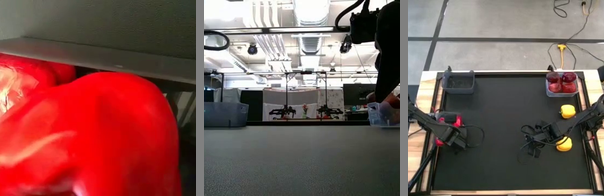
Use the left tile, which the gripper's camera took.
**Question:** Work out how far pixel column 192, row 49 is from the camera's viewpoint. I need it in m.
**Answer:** 0.133 meters

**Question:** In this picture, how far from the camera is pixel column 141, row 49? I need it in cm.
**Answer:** 13.8 centimeters

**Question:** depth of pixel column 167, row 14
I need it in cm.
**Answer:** 12.5 centimeters

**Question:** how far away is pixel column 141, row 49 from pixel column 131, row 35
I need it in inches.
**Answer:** 0.5 inches

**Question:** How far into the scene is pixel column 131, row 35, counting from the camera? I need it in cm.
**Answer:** 13.4 centimeters

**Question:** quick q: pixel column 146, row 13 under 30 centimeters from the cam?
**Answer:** yes

